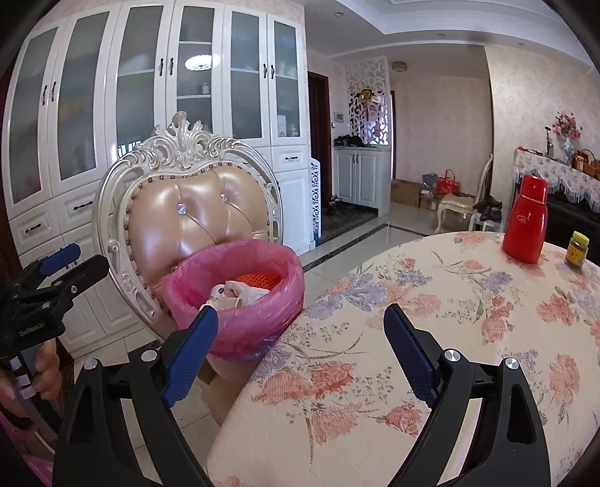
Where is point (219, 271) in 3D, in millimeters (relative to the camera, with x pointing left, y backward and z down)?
(180, -479, 50)

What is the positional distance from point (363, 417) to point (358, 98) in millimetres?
3775

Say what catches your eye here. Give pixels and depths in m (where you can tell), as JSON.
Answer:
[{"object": "red thermos", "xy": [525, 224]}, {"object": "floral cloth", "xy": [431, 318], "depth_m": 0.303}, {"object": "yellow-lidded jar", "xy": [576, 250]}, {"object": "ornate padded chair", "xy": [195, 209], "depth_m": 0.463}]

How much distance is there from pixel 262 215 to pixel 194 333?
573mm

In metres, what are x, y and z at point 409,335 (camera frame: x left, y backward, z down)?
(-0.045, -0.085, 0.037)

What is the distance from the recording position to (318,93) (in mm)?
2811

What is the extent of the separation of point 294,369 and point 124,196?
429mm

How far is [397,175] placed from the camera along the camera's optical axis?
3.936 m

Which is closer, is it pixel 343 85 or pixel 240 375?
pixel 240 375

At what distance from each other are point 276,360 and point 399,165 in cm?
436.0

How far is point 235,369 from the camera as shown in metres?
0.351

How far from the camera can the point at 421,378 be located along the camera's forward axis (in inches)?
2.70

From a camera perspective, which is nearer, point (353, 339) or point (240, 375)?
point (353, 339)

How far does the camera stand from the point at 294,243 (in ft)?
6.908

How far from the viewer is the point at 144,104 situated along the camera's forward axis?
0.885 metres

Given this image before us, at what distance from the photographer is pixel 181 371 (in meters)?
0.071

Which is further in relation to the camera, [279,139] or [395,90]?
[395,90]

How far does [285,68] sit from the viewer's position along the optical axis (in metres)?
1.442
